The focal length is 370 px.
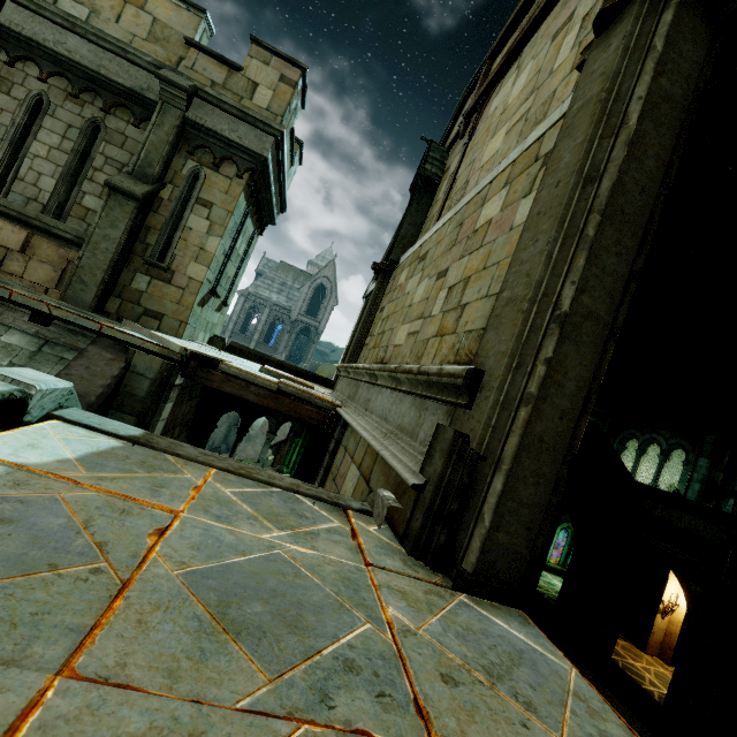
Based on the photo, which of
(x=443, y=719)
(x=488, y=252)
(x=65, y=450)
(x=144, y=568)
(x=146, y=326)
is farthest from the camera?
(x=146, y=326)

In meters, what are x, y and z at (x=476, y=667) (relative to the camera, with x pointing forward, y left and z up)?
(1.53, -0.45, -1.24)

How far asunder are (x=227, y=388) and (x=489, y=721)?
19.4ft

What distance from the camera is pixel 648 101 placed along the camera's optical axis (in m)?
2.48

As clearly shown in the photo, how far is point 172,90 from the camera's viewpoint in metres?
7.24

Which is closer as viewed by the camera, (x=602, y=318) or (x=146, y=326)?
(x=602, y=318)

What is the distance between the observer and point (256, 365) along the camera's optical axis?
368 inches

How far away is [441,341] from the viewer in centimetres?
466

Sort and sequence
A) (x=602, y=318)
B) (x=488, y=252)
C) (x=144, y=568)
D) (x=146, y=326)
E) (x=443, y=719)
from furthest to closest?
1. (x=146, y=326)
2. (x=488, y=252)
3. (x=602, y=318)
4. (x=144, y=568)
5. (x=443, y=719)

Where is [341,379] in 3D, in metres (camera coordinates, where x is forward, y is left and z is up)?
(9.63, 0.71, -0.29)

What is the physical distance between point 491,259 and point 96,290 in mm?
7149

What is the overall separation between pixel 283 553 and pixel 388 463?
1.37 meters

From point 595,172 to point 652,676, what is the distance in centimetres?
1554

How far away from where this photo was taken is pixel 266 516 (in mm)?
2262

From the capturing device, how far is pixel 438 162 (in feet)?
34.5

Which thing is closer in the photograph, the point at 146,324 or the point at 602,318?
the point at 602,318

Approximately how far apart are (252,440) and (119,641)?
112 feet

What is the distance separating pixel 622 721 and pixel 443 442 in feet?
4.92

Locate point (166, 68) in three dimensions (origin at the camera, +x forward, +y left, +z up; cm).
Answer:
(731, 401, 595)

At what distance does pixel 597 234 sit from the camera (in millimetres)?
2410

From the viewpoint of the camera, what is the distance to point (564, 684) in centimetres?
166

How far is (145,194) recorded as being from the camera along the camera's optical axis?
711cm

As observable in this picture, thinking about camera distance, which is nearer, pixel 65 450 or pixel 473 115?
pixel 65 450
